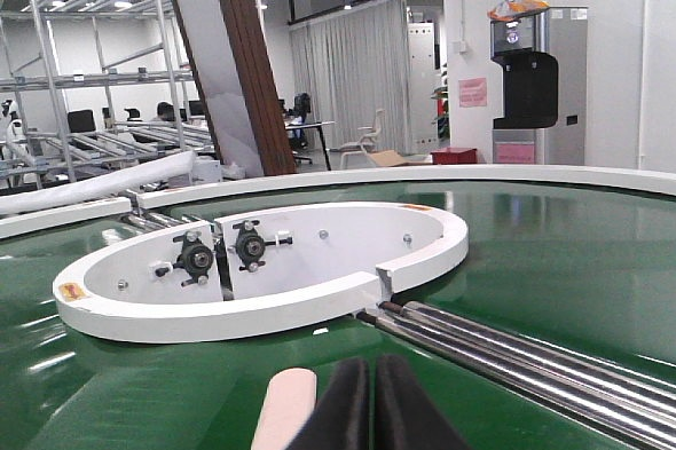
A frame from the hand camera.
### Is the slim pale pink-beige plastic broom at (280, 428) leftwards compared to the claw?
yes

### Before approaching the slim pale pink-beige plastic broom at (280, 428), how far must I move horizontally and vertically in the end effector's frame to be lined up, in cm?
To center the slim pale pink-beige plastic broom at (280, 428) on the tool axis, the gripper moves 5.5 centimetres to the left and 16.8 centimetres down.

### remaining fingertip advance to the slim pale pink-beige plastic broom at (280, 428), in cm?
The slim pale pink-beige plastic broom at (280, 428) is 20.3 centimetres ahead.

